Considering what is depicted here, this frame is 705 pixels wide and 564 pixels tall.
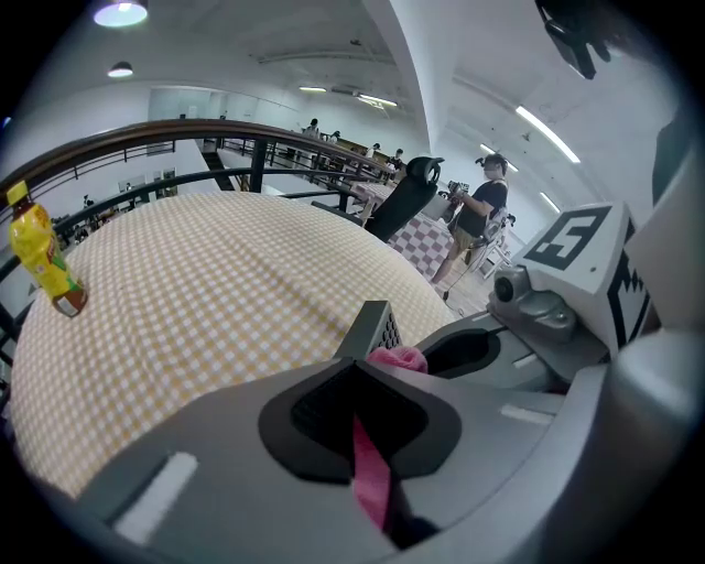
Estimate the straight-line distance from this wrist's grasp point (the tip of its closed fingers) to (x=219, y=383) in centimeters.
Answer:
17.3

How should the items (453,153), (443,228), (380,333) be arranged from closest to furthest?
(380,333), (443,228), (453,153)

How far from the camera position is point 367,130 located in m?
4.646

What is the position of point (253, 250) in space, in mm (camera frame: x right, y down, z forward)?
(-197, -54, 301)

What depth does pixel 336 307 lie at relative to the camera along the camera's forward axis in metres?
0.278

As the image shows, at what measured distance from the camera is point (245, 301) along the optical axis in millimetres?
223

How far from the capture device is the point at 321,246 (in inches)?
15.34

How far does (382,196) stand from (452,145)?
5.803 meters

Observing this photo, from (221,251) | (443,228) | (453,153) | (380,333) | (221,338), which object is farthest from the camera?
(453,153)

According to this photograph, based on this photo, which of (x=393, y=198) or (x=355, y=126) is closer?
(x=393, y=198)

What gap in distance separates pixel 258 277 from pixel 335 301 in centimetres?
14.0

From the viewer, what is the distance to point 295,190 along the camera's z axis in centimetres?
378.4

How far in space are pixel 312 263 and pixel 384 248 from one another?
259mm

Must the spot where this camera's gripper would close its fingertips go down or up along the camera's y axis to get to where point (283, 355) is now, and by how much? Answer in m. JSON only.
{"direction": "down", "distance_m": 0.047}

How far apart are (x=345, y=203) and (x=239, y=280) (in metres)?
1.058

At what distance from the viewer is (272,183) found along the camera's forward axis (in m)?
3.742

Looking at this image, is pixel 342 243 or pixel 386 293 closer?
pixel 386 293

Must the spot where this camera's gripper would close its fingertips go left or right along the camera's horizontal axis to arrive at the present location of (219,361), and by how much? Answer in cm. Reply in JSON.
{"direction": "left", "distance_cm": 16.6}

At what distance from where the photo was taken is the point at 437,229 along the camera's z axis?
1.253m

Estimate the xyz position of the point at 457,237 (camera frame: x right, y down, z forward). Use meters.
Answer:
(1.171, -0.447, 1.631)

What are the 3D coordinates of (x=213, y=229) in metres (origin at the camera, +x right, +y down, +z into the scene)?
(-0.310, -0.107, 0.297)

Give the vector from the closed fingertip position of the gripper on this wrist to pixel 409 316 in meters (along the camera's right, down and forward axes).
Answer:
(0.110, 0.028, 0.216)

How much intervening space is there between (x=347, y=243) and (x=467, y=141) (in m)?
6.945

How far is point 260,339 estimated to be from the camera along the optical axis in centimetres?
19.5

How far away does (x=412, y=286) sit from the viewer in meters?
0.408

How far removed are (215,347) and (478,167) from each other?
23.839 feet
